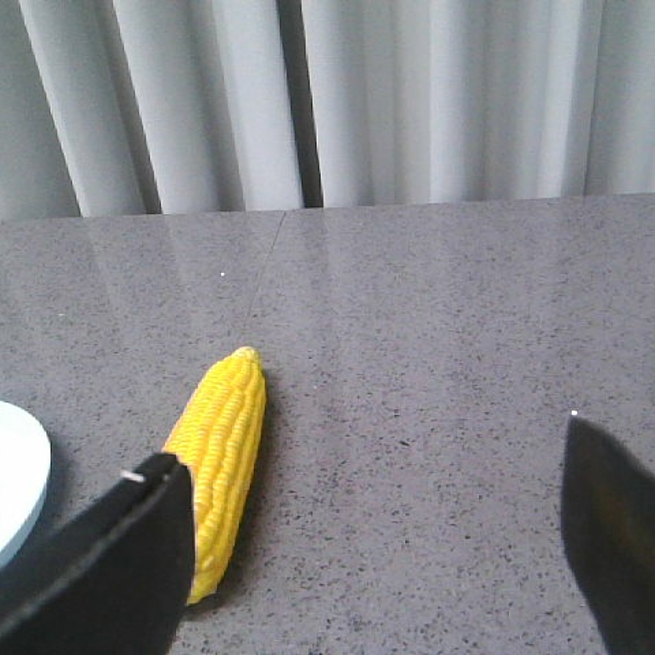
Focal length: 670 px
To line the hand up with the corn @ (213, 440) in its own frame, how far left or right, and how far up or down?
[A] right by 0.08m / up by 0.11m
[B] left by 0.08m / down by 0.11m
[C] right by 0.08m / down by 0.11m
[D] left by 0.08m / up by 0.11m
[B]

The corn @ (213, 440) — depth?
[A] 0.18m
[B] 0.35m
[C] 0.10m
[B]

